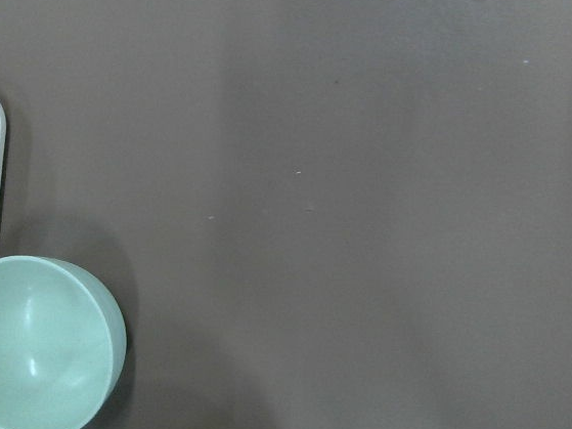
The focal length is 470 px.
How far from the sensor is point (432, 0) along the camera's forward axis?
32.2 cm

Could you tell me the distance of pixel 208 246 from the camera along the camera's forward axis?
14.50 inches

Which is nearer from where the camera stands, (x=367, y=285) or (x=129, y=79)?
(x=367, y=285)

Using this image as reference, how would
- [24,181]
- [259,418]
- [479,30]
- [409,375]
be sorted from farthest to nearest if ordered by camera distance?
[24,181]
[259,418]
[409,375]
[479,30]

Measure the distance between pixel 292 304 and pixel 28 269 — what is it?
0.198 meters

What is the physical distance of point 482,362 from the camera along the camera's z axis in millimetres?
332

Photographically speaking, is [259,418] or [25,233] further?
[25,233]

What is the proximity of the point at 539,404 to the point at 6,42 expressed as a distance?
0.494 m

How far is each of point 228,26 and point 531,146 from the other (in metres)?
0.232

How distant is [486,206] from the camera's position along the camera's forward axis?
0.324 meters

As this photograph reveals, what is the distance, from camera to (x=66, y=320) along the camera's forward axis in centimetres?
39.2

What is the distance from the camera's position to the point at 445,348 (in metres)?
0.337

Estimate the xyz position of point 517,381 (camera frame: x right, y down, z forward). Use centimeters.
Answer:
(16.3, 11.7, 32.8)

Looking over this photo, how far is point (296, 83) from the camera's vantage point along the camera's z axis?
345 millimetres

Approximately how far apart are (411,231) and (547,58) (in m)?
0.146

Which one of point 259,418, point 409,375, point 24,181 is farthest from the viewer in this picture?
point 24,181

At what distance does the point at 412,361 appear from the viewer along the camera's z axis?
342 mm

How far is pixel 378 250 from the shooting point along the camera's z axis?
0.342 meters

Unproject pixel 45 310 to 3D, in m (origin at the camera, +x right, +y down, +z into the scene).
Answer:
(-0.196, 0.078, 0.393)

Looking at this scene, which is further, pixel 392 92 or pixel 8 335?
pixel 8 335

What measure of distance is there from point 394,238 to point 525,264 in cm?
9.0

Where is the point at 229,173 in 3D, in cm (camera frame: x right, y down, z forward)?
(-4.3, -3.1, 36.1)

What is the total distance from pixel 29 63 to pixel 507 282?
1.326 feet
